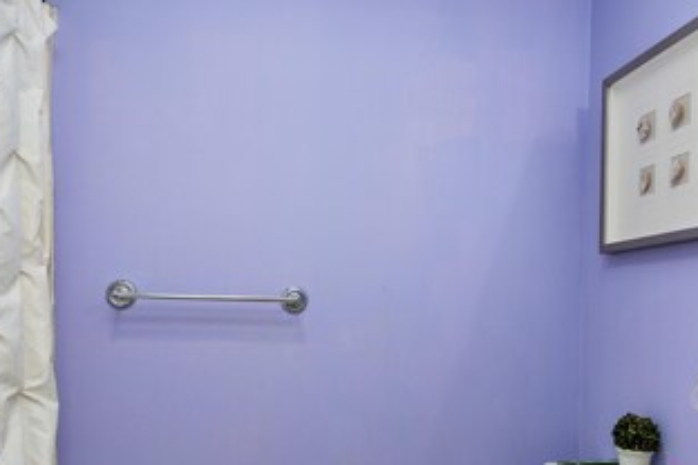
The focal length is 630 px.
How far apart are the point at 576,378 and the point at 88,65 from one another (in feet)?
4.97

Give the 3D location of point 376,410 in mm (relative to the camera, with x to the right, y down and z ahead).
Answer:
(80, 485, 1670)

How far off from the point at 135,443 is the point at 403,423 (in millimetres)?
678

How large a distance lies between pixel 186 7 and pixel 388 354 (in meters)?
1.02

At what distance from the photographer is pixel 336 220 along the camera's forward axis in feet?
5.65

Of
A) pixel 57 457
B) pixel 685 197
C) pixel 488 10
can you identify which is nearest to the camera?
pixel 685 197

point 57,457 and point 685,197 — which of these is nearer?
point 685,197

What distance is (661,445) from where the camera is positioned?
1307 mm

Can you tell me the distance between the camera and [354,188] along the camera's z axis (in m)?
1.74

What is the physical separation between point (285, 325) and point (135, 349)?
0.37 meters

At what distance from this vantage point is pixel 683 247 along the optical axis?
1323 millimetres

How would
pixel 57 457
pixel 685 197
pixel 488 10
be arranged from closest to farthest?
1. pixel 685 197
2. pixel 57 457
3. pixel 488 10

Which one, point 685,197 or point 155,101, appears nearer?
point 685,197

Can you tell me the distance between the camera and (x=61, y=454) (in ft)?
5.19

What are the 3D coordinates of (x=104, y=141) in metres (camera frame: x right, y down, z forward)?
(-0.58, -0.21, 1.69)

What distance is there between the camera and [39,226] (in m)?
1.48

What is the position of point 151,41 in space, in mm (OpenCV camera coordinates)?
(-472, -459, 1728)

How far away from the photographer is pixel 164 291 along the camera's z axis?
166cm

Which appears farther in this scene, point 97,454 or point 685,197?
point 97,454

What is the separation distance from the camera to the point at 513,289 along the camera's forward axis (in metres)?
1.75

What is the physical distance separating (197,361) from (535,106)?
117cm

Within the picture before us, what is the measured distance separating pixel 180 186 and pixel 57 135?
0.98 feet

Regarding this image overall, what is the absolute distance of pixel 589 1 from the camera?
1871mm
